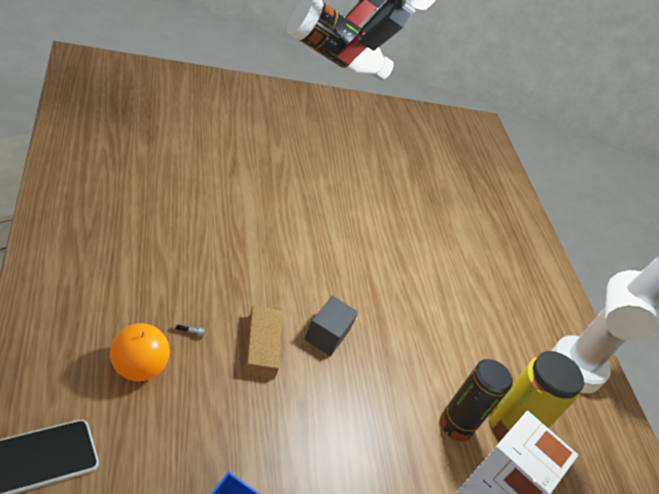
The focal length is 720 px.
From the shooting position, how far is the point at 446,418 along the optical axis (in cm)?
101.1

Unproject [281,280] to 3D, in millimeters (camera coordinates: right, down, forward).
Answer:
(-76, 53, 1139)

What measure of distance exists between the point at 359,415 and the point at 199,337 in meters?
0.25

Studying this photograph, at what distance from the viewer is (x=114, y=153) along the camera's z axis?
1.24m

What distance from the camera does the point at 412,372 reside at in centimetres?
108.4

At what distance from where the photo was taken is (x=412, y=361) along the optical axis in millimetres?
1098

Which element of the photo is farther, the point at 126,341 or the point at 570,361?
the point at 570,361

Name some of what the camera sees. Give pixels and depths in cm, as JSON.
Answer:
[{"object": "jar", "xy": [540, 392], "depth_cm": 95.4}, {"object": "bottle", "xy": [334, 37], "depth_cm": 92.7}, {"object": "box", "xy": [331, 325], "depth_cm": 104.0}]

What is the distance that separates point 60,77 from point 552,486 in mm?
1094

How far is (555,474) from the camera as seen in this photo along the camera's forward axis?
776 mm

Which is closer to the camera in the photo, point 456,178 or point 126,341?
point 126,341

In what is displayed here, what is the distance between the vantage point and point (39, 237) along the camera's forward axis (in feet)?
3.49

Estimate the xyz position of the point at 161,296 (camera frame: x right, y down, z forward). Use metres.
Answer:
(-0.246, 0.073, 1.051)

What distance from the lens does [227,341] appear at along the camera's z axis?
1.03 metres

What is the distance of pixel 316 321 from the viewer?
103.8 centimetres

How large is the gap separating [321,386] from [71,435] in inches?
13.36

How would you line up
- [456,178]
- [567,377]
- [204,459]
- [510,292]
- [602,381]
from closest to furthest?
[204,459]
[567,377]
[602,381]
[510,292]
[456,178]

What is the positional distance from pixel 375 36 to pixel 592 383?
25.25 inches
